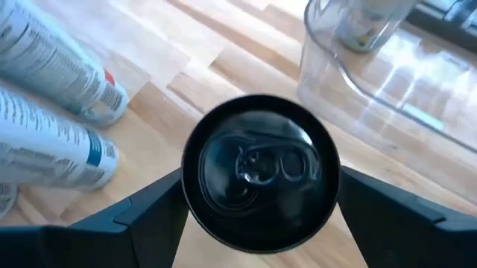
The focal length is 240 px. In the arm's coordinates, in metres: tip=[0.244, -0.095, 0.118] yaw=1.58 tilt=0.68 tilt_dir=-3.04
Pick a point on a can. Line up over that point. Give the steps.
Can: pixel (47, 64)
Going straight down, the gripper lands at: (266, 175)
Offset right in the image: about -0.147 m
Offset up in the image: about 0.080 m
Image right, in the arm's axes = (cos(yaw), sin(yaw)) = (cos(1.58), sin(1.58)) = (-0.009, 1.000)
Image up, in the arm's axes = (-sin(yaw), cos(yaw)) = (-1.000, -0.009)
Move = offset right * image right + offset up * image up = -0.147 * (-0.009, 1.000) + 0.080 * (-1.000, -0.009) = (-0.079, -0.148) m
New position = tip + move = (0.244, -0.095) + (-0.079, -0.148) = (0.165, -0.243) m
Distance to move = sqrt((-0.079)^2 + (-0.148)^2) = 0.168 m
Lined up already (within 0.02 m)? 0.168 >= 0.02, so no
